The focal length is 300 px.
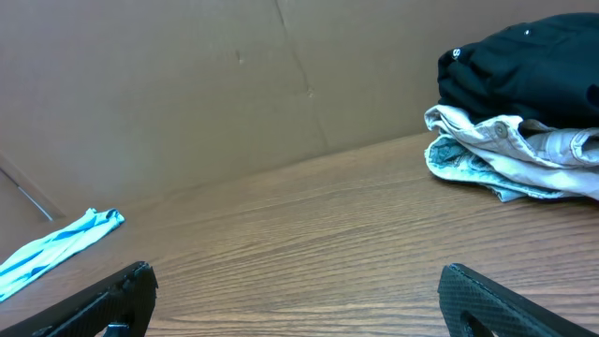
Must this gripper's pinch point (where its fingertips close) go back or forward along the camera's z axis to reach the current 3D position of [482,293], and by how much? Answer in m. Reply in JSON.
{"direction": "back", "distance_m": 0.021}

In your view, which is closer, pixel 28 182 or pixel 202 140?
pixel 202 140

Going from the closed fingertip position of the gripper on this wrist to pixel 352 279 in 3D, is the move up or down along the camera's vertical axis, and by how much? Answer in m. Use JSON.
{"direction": "down", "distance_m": 0.088}

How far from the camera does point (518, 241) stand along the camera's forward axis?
30.1 cm

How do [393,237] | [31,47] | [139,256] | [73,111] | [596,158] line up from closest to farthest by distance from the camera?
[596,158]
[393,237]
[139,256]
[31,47]
[73,111]

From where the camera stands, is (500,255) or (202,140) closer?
(500,255)

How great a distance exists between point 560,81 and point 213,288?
434mm

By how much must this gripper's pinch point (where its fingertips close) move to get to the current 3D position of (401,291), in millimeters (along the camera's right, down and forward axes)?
(103, 87, 202)

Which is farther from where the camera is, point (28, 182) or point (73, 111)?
point (28, 182)

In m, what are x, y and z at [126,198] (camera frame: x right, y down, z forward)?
(-0.454, 0.085, 0.808)

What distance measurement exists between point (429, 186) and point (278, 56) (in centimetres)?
34.7

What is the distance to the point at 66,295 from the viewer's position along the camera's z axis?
19.64 inches

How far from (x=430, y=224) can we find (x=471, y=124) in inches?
5.39

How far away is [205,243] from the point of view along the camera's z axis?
500 millimetres

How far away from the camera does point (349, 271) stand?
34.4 centimetres

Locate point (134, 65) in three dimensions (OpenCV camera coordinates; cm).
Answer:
(-32.7, -20.4, 60.7)

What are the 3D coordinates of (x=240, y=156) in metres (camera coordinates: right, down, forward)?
(-0.128, -0.024, 0.686)

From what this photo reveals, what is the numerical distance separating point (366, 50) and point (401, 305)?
16.58 inches

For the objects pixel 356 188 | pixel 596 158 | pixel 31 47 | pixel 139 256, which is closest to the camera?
pixel 596 158

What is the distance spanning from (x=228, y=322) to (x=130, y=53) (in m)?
0.536

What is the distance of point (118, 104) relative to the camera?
657 mm

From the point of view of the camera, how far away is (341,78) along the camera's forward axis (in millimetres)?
566

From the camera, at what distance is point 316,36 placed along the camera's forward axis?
0.534 m

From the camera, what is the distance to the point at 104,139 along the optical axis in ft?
2.336

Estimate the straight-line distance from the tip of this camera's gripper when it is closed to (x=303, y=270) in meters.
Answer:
0.290

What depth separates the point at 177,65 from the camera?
0.594m

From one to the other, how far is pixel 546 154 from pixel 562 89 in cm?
6.6
